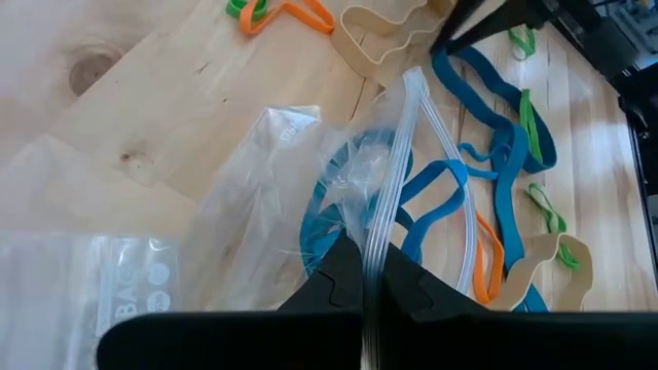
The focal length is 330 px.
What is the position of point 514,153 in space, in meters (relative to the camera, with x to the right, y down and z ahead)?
(0.141, -0.027, 0.255)

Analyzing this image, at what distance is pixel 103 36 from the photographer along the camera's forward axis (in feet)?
0.497

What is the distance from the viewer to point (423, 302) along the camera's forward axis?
6.1 cm

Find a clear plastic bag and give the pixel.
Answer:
[339, 195]

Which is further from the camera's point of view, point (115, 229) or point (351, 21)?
point (351, 21)

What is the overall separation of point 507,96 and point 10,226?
0.355 metres

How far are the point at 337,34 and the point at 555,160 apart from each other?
237 millimetres

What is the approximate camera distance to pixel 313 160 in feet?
0.574

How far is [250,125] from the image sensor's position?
174 millimetres

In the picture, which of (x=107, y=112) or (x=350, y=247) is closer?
(x=350, y=247)

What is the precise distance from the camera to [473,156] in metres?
0.258

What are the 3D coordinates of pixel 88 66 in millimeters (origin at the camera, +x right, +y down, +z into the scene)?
(-107, -53, 144)

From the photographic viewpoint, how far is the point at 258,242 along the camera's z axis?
15.2 cm

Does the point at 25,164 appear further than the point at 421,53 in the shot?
No

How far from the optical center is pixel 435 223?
8.56 inches

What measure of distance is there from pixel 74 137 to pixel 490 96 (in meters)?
0.311

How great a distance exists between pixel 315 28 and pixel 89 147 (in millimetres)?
152

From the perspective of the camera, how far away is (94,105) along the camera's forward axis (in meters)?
0.140
